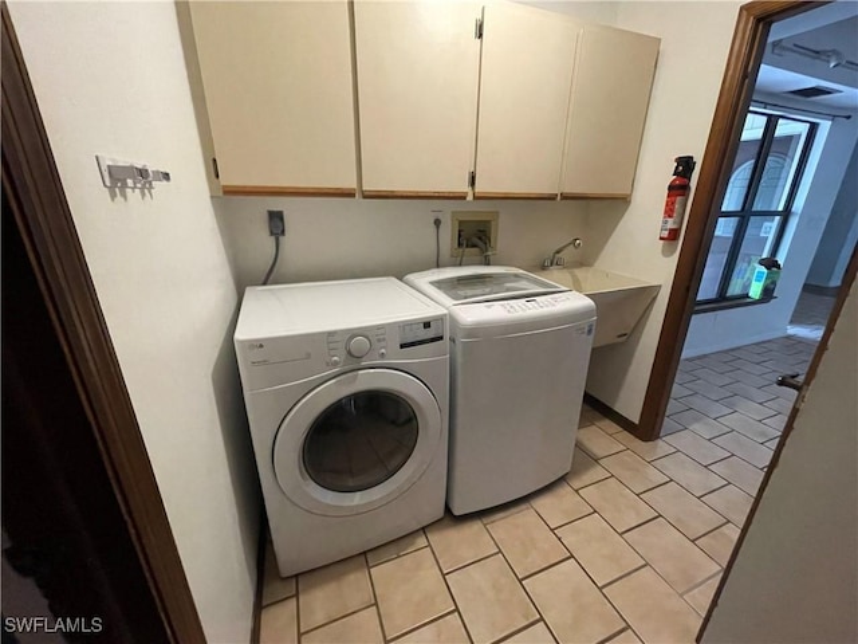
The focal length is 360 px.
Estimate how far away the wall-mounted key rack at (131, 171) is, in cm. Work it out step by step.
Edge pixels: (96, 164), (171, 180)
Actual span ≈ 12.2 cm
Span in pixels = √((171 − 96)² + (180 − 164)²) = 77 px
Depth = focal length × actual span / span in pixels = 360 × 12.2 / 77 = 57.0 cm
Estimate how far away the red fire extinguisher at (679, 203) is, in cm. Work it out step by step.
Edge pixels: (686, 155), (666, 241)
Actual span ≈ 40.6 cm
Span in pixels = √((686 − 666)² + (241 − 155)²) = 88 px
Depth = focal length × actual span / span in pixels = 360 × 40.6 / 88 = 166.1 cm
